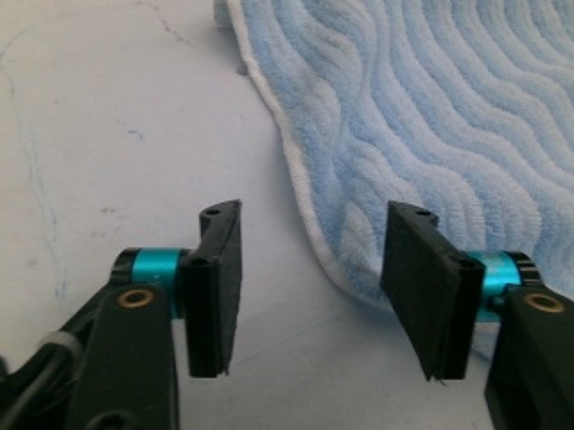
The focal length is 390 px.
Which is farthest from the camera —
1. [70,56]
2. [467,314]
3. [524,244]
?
[70,56]

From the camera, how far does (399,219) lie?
0.094 metres

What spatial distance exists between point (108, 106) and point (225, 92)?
0.156 feet

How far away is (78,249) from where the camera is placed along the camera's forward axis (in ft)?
0.387

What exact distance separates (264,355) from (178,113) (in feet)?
0.328

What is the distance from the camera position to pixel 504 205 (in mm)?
141

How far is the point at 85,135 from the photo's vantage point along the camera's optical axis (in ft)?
0.466

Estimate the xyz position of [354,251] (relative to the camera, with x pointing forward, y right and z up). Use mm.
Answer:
(113, 19, -11)

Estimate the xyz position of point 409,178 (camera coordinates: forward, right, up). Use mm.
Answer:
(147, 46, 14)

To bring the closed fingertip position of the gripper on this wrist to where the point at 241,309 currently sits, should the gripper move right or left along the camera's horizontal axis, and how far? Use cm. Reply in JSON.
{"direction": "left", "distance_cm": 2.0}

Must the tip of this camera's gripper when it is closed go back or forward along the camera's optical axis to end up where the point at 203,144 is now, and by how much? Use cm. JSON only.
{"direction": "forward", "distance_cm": 3.6}

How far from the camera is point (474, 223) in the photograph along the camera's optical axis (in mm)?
137

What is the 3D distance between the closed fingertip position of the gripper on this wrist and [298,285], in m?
0.018

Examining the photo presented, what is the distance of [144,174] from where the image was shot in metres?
0.137

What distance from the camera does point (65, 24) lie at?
175mm

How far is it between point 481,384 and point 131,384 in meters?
0.099

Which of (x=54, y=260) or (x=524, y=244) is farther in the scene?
(x=524, y=244)

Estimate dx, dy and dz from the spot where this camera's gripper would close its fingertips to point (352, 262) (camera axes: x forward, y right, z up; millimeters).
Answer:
(1, 13, -6)

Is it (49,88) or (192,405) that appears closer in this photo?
(192,405)

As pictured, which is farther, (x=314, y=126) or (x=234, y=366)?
(x=314, y=126)

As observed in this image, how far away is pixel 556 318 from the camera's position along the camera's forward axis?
0.065 m

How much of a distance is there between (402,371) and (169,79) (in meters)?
0.144

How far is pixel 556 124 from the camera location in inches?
7.34

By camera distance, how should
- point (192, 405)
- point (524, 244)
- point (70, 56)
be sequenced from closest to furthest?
point (192, 405)
point (524, 244)
point (70, 56)

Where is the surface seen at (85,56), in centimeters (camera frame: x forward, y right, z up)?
(16.5, -8.8, 6.9)

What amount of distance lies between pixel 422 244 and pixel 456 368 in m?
0.025

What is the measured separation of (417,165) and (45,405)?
0.140 m
